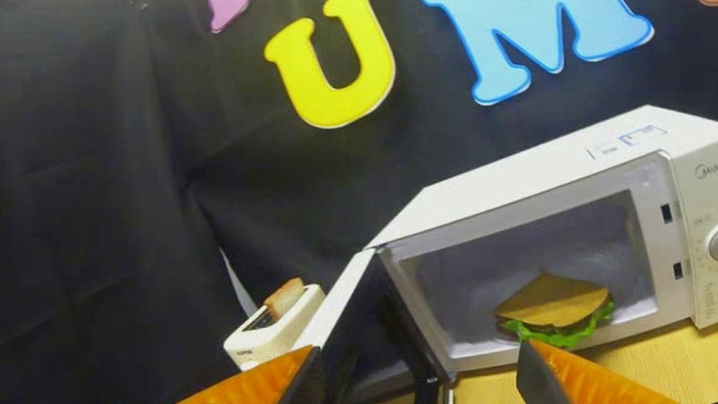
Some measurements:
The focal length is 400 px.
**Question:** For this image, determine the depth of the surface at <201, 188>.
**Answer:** roughly 108.4 cm

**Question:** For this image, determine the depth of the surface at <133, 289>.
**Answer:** roughly 85.7 cm

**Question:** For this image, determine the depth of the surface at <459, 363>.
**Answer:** roughly 44.3 cm

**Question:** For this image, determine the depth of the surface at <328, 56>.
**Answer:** roughly 81.3 cm

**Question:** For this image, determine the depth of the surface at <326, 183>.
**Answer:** roughly 89.6 cm

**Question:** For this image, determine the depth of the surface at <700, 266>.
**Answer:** roughly 26.3 cm

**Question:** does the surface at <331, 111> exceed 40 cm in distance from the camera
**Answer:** yes

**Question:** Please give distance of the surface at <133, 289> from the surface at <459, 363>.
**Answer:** roughly 80.6 cm

